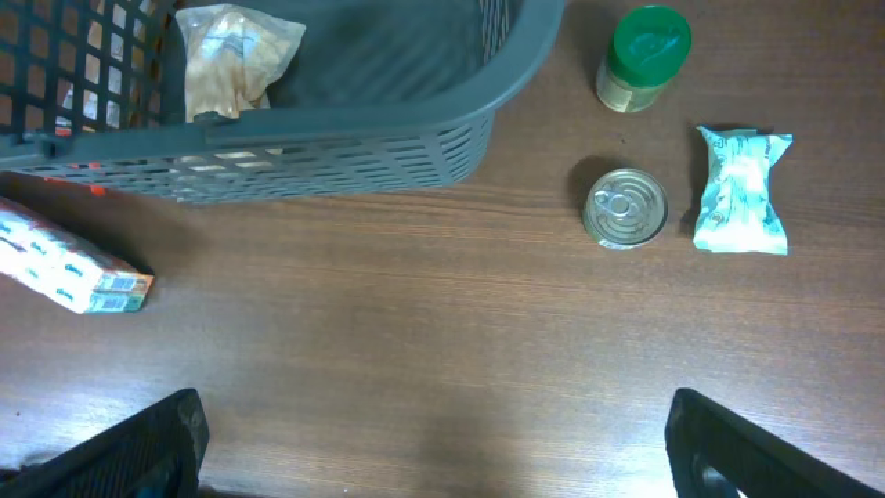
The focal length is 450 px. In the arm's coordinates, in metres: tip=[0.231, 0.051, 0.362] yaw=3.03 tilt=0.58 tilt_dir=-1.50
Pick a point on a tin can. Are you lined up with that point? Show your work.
Tin can: at (625, 208)
Spot straight below the gripper: (484, 330)
Offset right in the image: about 0.138 m
Offset up in the image: about 0.118 m
Image right, in the arm's axes = (cos(yaw), sin(yaw)) = (cos(3.03), sin(3.03)) = (-0.994, 0.111)
Image up, in the arm's axes = (-sin(yaw), cos(yaw)) = (-0.111, -0.994)
Move = offset right * image right + offset up * image up = 0.138 * (-0.994, 0.111) + 0.118 * (-0.111, -0.994) = (-0.150, -0.102) m
New position = tip + move = (0.231, 0.051) + (-0.150, -0.102) = (0.081, -0.051) m
Length of the move = sqrt((-0.150)^2 + (-0.102)^2) = 0.181 m
Lined up (within 0.02 m)? 0.181 >= 0.02, so no
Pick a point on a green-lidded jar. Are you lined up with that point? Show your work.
Green-lidded jar: at (650, 46)
Spot straight below the gripper: (484, 330)
Offset right in the image: about 0.151 m
Offset up in the image: about 0.250 m
Image right, in the arm's axes = (cos(yaw), sin(yaw)) = (cos(3.03), sin(3.03)) = (-0.994, 0.111)
Image up, in the arm's axes = (-sin(yaw), cos(yaw)) = (-0.111, -0.994)
Move = offset right * image right + offset up * image up = 0.151 * (-0.994, 0.111) + 0.250 * (-0.111, -0.994) = (-0.178, -0.232) m
New position = tip + move = (0.231, 0.051) + (-0.178, -0.232) = (0.053, -0.181) m
Length of the move = sqrt((-0.178)^2 + (-0.232)^2) = 0.292 m
Lined up (within 0.02 m)? 0.292 >= 0.02, so no
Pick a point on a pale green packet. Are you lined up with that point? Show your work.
Pale green packet: at (739, 227)
Spot straight below the gripper: (484, 330)
Offset right in the image: about 0.239 m
Offset up in the image: about 0.097 m
Image right, in the arm's axes = (cos(yaw), sin(yaw)) = (cos(3.03), sin(3.03)) = (-0.994, 0.111)
Image up, in the arm's axes = (-sin(yaw), cos(yaw)) = (-0.111, -0.994)
Move = offset right * image right + offset up * image up = 0.239 * (-0.994, 0.111) + 0.097 * (-0.111, -0.994) = (-0.248, -0.070) m
New position = tip + move = (0.231, 0.051) + (-0.248, -0.070) = (-0.017, -0.019) m
Length of the move = sqrt((-0.248)^2 + (-0.070)^2) = 0.258 m
Lined up (within 0.02 m)? 0.258 >= 0.02, so no
